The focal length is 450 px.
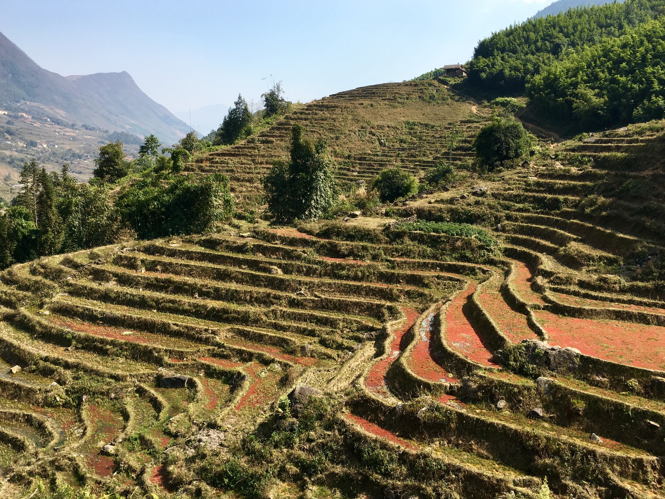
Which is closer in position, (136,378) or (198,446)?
(198,446)

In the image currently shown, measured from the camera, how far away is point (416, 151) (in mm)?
48002

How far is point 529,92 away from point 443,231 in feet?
137

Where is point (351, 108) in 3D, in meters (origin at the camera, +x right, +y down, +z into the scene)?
(2.54, -19.21, 60.35)

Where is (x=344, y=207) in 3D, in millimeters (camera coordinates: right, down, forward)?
(808, -2839, 30281)

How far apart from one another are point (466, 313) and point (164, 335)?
490 inches

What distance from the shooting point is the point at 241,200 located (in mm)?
39899

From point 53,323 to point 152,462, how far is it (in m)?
11.6

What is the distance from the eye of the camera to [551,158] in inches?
1196

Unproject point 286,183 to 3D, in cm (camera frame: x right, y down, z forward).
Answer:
(-327, -469, 3131)

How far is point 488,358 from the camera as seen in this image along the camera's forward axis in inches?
522

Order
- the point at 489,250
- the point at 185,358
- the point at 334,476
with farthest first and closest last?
the point at 489,250 → the point at 185,358 → the point at 334,476

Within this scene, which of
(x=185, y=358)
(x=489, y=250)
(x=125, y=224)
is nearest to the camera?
(x=185, y=358)

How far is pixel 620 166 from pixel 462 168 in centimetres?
1352

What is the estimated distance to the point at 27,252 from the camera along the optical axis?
31.4 metres

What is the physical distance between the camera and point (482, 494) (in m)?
9.42

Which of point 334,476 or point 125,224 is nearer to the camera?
point 334,476

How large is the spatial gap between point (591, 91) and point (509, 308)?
34170mm

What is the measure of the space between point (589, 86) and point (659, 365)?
128 feet

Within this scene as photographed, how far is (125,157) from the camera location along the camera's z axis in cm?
5916

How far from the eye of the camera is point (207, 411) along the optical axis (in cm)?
1427

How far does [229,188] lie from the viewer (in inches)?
1644
